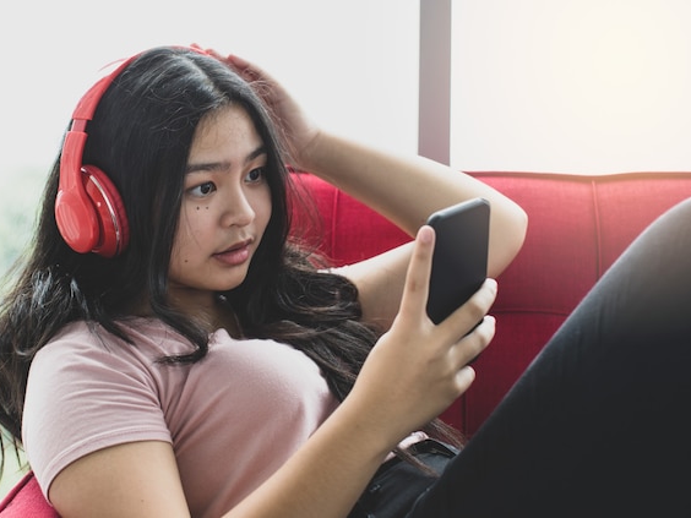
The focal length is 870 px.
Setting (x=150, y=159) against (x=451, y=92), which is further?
(x=451, y=92)

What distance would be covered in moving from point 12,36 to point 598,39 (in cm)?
138

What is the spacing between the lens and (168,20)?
204 cm

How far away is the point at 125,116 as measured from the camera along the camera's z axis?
99 centimetres

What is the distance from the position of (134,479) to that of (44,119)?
1511 millimetres

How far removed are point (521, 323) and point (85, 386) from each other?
0.72m

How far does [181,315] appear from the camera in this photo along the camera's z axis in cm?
104

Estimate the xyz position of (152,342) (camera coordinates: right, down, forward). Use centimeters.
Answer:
(-23, 10, 102)

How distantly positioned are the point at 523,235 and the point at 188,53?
561mm

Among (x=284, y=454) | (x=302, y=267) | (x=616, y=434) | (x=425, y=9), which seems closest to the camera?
(x=616, y=434)

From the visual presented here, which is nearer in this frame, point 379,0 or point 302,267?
point 302,267

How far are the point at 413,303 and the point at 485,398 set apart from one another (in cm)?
62

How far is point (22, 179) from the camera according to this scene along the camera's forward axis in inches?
85.7

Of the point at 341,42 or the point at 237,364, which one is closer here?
the point at 237,364

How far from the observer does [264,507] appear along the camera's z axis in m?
0.83

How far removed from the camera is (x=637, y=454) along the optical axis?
0.75 m

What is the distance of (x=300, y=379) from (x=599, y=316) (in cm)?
39

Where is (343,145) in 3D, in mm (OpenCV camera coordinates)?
(-3, -173, 1315)

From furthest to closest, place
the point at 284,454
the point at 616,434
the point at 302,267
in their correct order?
the point at 302,267 → the point at 284,454 → the point at 616,434

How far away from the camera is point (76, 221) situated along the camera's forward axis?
0.96 m

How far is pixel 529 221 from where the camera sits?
140 cm

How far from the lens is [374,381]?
2.71 feet

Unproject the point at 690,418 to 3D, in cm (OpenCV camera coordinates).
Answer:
(30, 14, 74)
